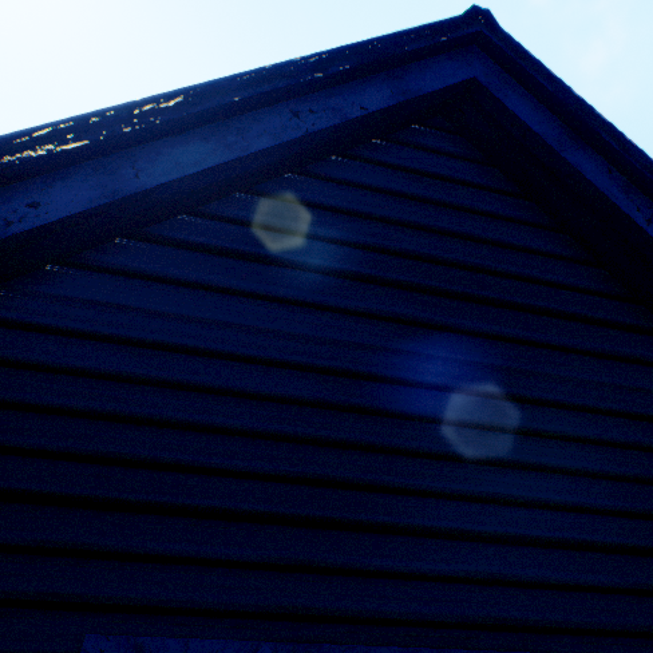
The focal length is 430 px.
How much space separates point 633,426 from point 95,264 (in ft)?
9.51

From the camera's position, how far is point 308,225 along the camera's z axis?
92.8 inches

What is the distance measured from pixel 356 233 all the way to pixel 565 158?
1170mm

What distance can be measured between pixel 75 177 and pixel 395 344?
154 centimetres

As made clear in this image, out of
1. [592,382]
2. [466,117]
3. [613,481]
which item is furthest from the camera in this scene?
[466,117]

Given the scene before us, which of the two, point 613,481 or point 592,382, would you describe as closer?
point 613,481

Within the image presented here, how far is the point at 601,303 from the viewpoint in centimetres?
246

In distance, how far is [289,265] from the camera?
2.26m

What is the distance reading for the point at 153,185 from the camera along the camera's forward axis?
1721 millimetres

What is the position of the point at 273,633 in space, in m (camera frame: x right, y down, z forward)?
(-0.20, 1.19, 1.75)

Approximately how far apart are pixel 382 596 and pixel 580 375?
152cm

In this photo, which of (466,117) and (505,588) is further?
(466,117)

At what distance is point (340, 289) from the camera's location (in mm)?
2258

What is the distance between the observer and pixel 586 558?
6.48ft

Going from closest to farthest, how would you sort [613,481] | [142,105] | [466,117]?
[142,105] → [613,481] → [466,117]

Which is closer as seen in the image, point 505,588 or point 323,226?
point 505,588

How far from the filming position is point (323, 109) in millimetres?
1971

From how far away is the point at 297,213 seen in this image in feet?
7.78

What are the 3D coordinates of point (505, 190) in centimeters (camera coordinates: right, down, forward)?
(116, -89, 264)

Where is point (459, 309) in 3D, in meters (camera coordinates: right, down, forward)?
(0.75, -0.10, 2.31)

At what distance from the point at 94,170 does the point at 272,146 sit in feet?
2.28

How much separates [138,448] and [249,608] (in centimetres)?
78

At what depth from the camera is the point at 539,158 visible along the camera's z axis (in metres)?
2.21
